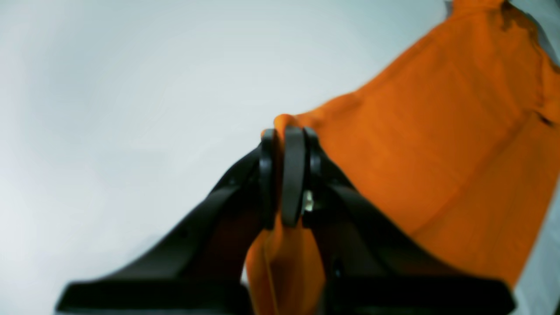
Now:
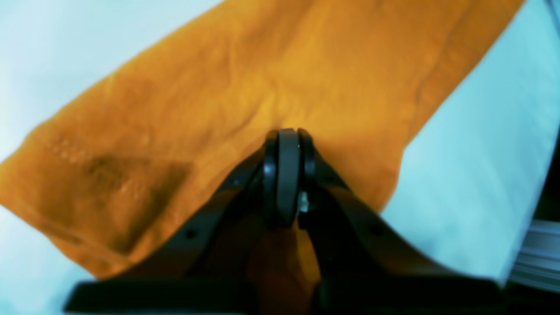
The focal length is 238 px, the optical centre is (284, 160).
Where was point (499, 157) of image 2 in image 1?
[534, 286]
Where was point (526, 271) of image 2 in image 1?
out of view
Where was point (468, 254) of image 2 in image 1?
out of view
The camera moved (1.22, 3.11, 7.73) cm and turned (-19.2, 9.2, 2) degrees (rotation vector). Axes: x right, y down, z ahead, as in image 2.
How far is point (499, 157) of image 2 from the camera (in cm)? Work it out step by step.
In image 1: (534, 286)
Lens distortion: too large to triangulate
Depth by eye: about 21.3 cm
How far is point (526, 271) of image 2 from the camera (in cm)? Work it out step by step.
In image 1: out of view, so can't triangulate
Depth by eye: about 25.6 cm
